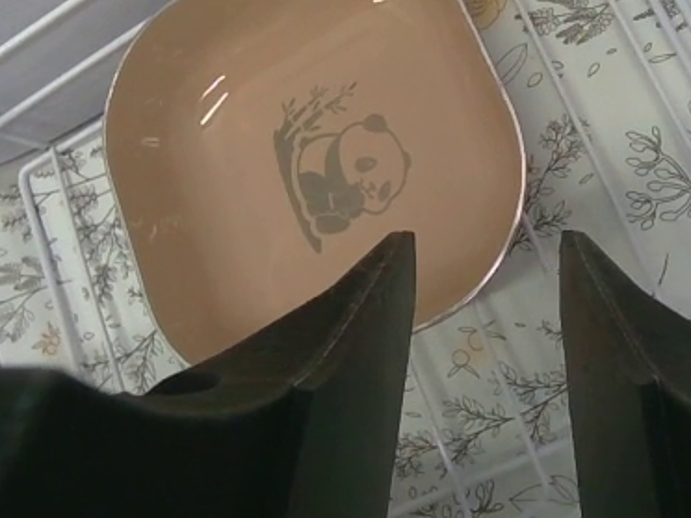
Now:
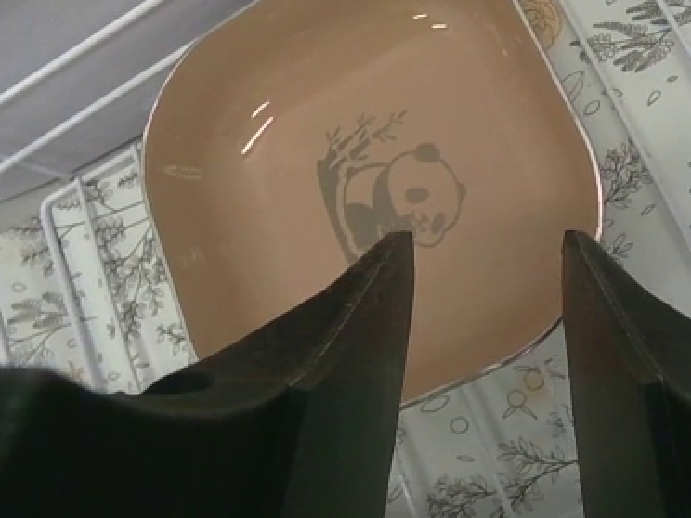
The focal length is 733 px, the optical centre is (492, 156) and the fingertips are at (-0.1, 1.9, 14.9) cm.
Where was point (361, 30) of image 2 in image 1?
[311, 5]
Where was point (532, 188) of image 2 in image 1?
[470, 160]
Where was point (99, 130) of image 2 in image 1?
[70, 102]
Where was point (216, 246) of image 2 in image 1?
[177, 215]
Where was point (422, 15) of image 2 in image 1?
out of view
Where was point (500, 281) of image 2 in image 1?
[442, 246]
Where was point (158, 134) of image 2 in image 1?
[118, 110]
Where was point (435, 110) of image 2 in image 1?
[383, 83]
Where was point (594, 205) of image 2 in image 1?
[522, 174]
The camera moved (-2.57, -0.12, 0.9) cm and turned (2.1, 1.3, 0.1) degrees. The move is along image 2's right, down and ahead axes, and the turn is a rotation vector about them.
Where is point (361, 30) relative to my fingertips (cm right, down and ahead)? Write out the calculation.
Match in image 1: (311, 5)
Lens distortion: small
Without the rotation = (311, 5) rotated by (-2.1, -1.3, -0.1) degrees = (294, 32)
Parallax in x = 294 - 361 = -67 px
Pixels from centre = 294 - 492 = -198 px
Depth = (focal length * move right - pixels from centre * move ahead) / parallax = (733 * (-2.57) - (-198) * 0.9) / (-67) = (-1883.81 - (-178.2)) / (-67) = -1705.61 / (-67) = 25.5 cm
Right of the camera = (x - centre x) * depth / focal length = (361 - 492) * 25.5 / 733 = -4.6 cm
Down from the camera = (y - centre y) * depth / focal length = (30 - 156) * 25.5 / 733 = -4.4 cm
Offset = (right, down, depth) - fingertips = (-4.6, -4.4, 25.5) - (-0.1, 1.9, 14.9) = (-4.5, -6.3, 10.6) cm
Between the fingers? no
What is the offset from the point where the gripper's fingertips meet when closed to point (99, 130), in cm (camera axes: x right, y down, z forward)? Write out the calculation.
Match in image 1: (70, 102)
Lens distortion: small
Without the rotation = (70, 102) rotated by (-2.1, -1.3, -0.1) degrees = (48, 129)
Parallax in x = 48 - 99 = -51 px
Pixels from centre = 48 - 492 = -444 px
Depth = (focal length * move right - pixels from centre * move ahead) / parallax = (733 * (-2.57) - (-444) * 0.9) / (-51) = (-1883.81 - (-399.6)) / (-51) = -1484.21 / (-51) = 29.1 cm
Right of the camera: about -15.8 cm
Down from the camera: about -1.0 cm
Offset = (right, down, depth) - fingertips = (-15.8, -1.0, 29.1) - (-0.1, 1.9, 14.9) = (-15.7, -2.9, 14.2) cm
Between the fingers? no
